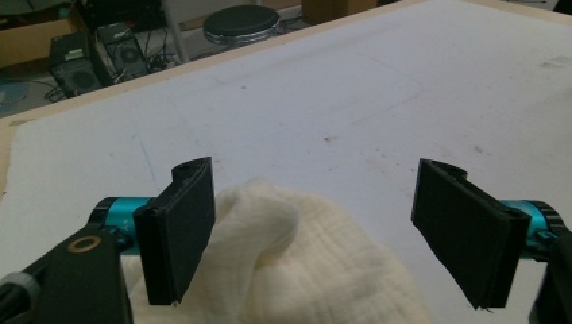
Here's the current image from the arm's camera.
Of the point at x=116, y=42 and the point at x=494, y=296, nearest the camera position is the point at x=494, y=296.
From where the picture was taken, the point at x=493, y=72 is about 387 mm away.
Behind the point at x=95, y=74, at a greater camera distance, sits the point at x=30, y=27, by 642 mm.
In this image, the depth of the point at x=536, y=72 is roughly 380 mm.
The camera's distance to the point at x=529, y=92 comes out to 347 mm.
